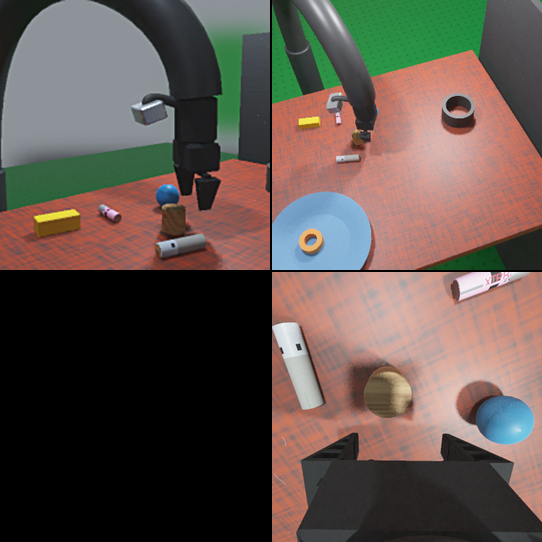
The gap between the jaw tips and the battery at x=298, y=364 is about 10 cm.
